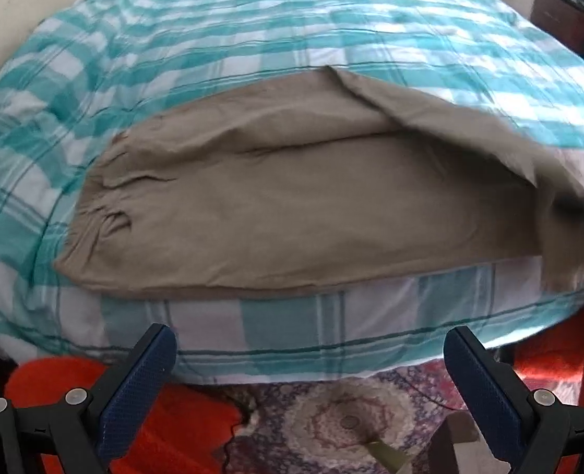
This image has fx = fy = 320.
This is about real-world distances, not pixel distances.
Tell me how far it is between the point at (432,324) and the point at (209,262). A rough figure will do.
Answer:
It comes to 0.24 m.
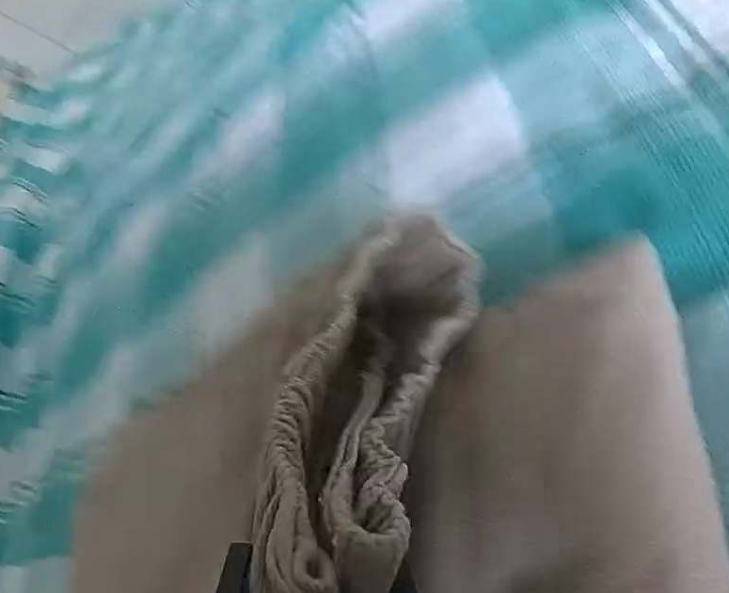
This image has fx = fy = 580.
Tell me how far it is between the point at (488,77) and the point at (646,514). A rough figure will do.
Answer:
It comes to 0.24 m.
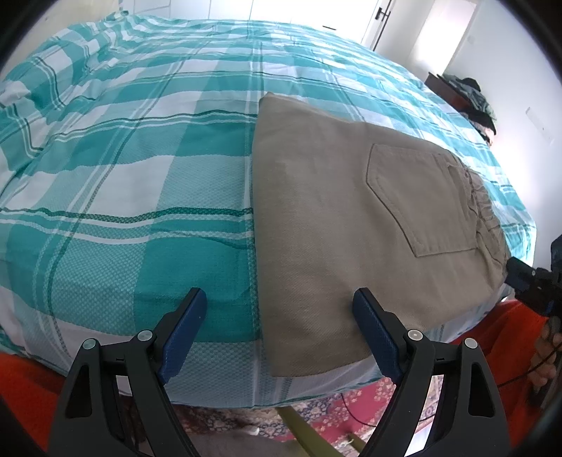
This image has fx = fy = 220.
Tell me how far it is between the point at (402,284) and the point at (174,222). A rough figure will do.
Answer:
It comes to 0.17 m.
